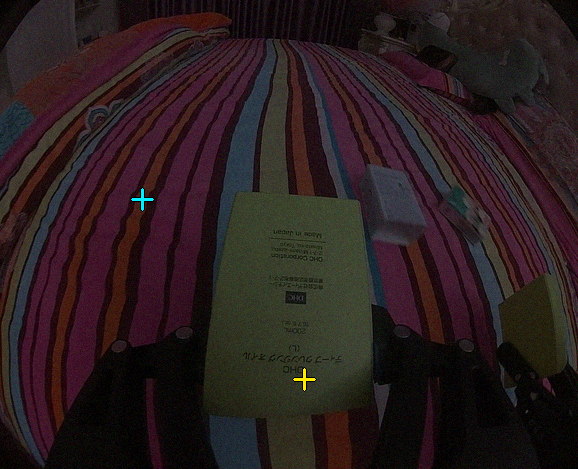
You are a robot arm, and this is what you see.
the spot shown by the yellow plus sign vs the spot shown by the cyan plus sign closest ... the spot shown by the yellow plus sign
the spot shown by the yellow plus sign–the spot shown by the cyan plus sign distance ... 227 millimetres
